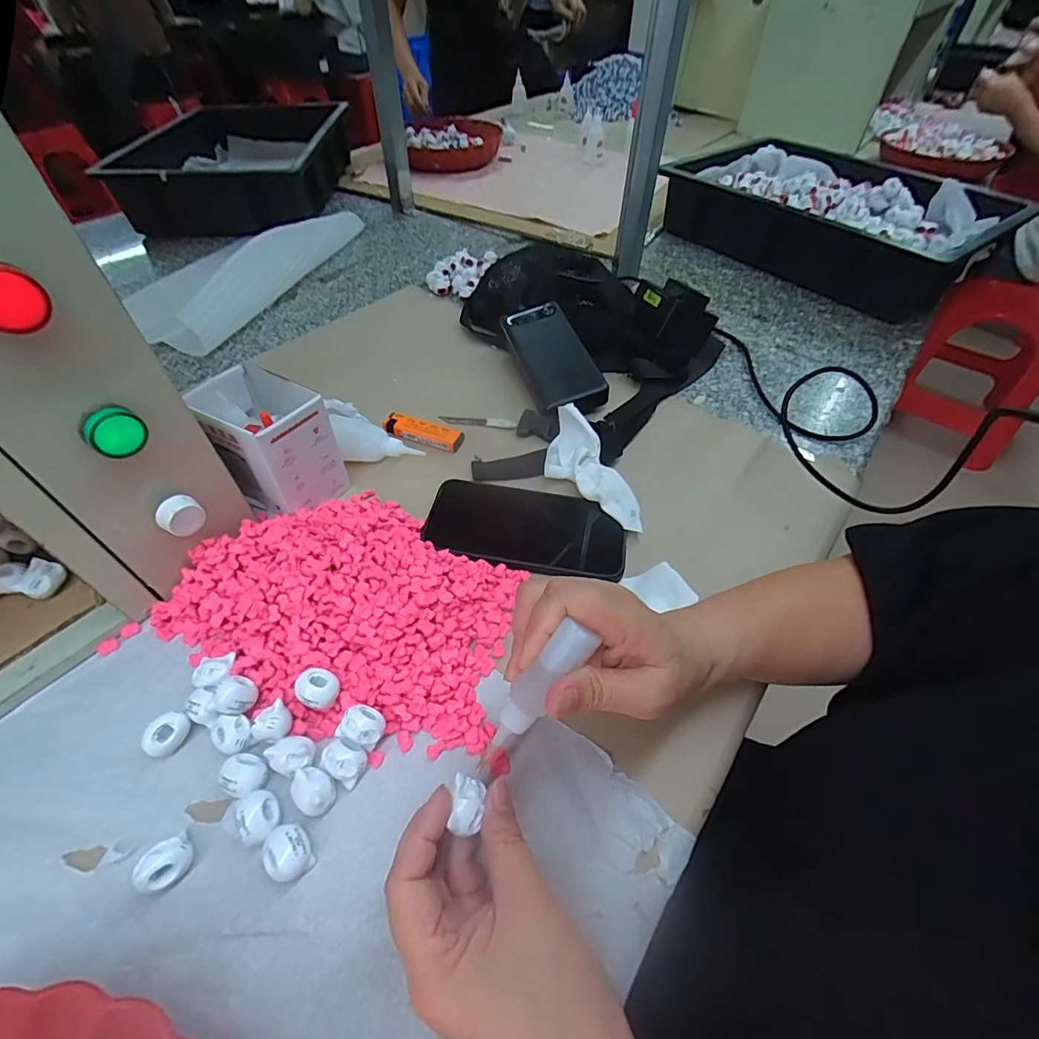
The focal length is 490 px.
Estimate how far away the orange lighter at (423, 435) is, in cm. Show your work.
Endpoints: (382, 423), (462, 443)
Actual size: about 8.1 cm
Size in pixels = sqrt((462 - 382)^2 + (443 - 423)^2) = 82 px
Depth = focal length * actual size / size in pixels = 490 * 8.1 / 82 = 48.4 cm
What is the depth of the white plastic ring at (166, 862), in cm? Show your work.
Endpoints: (132, 883), (194, 848)
Actual size: about 3.7 cm
Size in pixels = sqrt((194 - 132)^2 + (883 - 848)^2) = 71 px
Depth = focal length * actual size / size in pixels = 490 * 3.7 / 71 = 25.5 cm
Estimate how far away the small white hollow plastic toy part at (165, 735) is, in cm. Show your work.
Endpoints: (143, 752), (188, 717)
Actual size: about 3.5 cm
Size in pixels = sqrt((188 - 143)^2 + (752 - 717)^2) = 57 px
Depth = focal length * actual size / size in pixels = 490 * 3.5 / 57 = 30.1 cm
